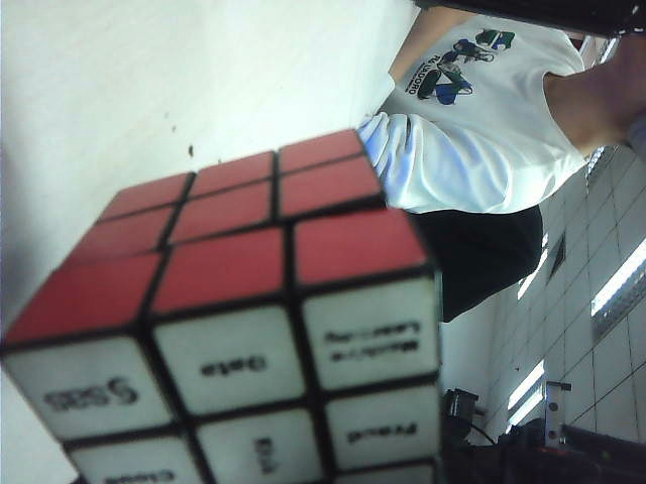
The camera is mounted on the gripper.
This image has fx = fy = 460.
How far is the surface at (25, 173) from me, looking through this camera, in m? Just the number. 0.098
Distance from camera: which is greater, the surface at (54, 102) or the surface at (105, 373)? surface at (54, 102)
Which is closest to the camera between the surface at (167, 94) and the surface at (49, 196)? surface at (49, 196)
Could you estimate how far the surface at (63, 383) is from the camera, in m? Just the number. 0.062
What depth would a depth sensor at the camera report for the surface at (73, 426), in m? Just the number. 0.067
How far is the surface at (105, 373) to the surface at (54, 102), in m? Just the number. 0.068
